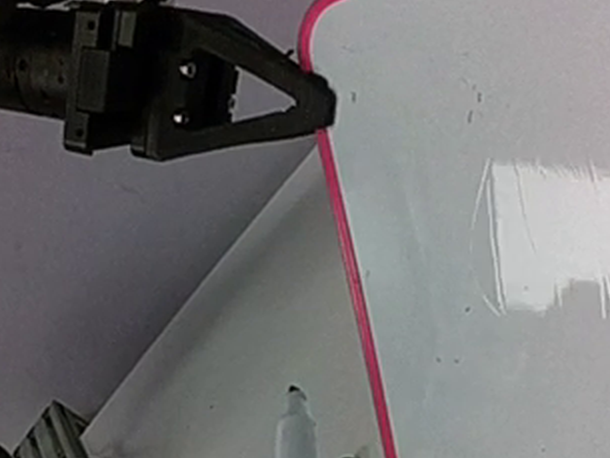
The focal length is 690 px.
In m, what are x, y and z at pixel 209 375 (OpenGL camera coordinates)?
(-0.083, -0.125, -0.580)

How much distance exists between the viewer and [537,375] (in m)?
0.243

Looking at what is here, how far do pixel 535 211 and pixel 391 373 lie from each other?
3.99 inches

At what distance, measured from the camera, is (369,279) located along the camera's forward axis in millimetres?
289

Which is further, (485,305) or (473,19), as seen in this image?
(485,305)

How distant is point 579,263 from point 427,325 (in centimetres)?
7.2

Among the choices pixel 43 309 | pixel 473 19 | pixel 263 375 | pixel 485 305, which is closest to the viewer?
pixel 473 19

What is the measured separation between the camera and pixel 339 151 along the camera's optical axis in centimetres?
28.6

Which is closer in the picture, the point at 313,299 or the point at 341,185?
the point at 341,185

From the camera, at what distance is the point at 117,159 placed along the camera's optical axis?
25.40 inches

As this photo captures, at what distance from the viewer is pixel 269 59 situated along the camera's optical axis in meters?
0.284

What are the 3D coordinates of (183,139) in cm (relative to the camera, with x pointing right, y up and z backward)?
(-5.2, 3.9, -29.3)

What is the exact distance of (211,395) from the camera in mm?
561

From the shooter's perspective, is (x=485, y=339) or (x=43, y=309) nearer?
(x=485, y=339)

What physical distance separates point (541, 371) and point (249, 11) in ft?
1.745

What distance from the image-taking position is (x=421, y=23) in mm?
245

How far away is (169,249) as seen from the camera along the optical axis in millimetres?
692

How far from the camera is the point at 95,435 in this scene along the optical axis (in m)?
0.637

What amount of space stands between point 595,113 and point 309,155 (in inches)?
21.19

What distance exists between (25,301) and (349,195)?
0.455 metres

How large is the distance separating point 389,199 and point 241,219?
1.515 ft

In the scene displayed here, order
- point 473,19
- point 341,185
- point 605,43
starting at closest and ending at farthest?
point 605,43 → point 473,19 → point 341,185

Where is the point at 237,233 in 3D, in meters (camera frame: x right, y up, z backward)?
(-0.072, -0.004, -0.726)
